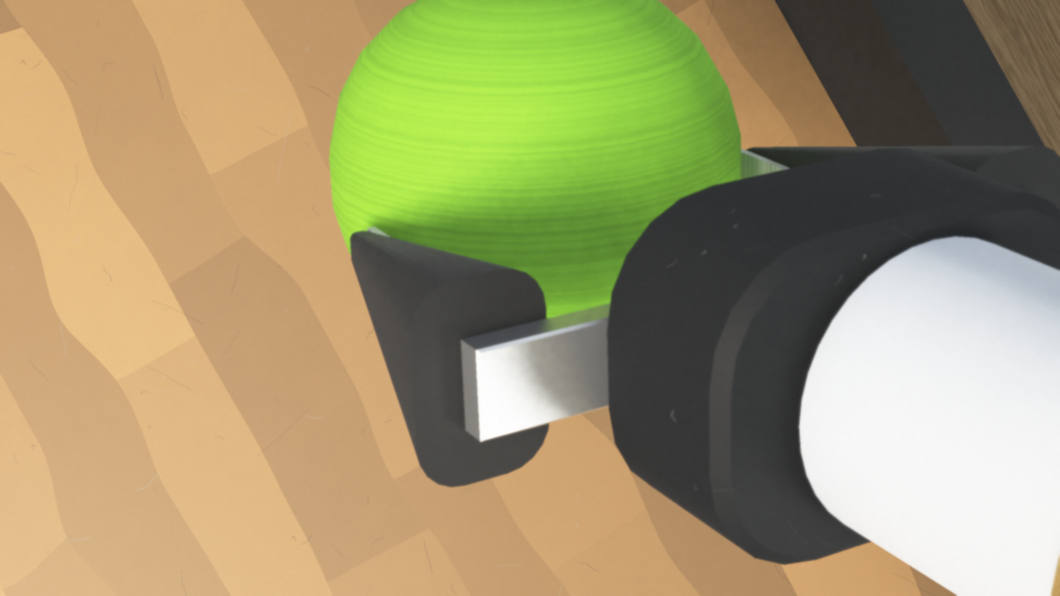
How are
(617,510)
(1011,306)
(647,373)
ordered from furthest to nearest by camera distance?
(617,510) > (647,373) > (1011,306)

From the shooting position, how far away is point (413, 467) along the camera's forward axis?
620 mm

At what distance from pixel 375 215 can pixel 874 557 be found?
29.4cm

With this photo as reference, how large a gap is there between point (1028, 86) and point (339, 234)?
3.331 feet

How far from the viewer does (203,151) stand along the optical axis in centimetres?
61.9

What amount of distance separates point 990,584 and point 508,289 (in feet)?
0.291

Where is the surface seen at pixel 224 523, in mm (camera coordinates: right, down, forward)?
(-94, 69, 620)

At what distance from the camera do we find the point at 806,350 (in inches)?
11.62

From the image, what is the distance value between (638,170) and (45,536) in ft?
1.050

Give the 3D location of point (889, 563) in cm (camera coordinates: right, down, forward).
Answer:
(11.1, 8.2, 62.0)

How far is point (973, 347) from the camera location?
0.891 ft

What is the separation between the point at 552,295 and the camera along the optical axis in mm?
371

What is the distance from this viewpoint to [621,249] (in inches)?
14.50

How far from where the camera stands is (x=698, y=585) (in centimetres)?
62.0

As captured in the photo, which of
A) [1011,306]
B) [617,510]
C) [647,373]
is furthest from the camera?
[617,510]

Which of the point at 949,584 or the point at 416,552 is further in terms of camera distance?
the point at 416,552

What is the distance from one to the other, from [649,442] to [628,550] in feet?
1.033

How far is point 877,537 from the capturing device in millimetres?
291

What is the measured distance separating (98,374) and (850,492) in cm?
37.6

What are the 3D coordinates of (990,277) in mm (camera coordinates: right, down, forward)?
(65, -3, 283)

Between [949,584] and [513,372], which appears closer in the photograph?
[949,584]

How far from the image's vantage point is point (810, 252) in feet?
0.955

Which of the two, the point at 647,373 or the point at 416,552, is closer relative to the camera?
the point at 647,373
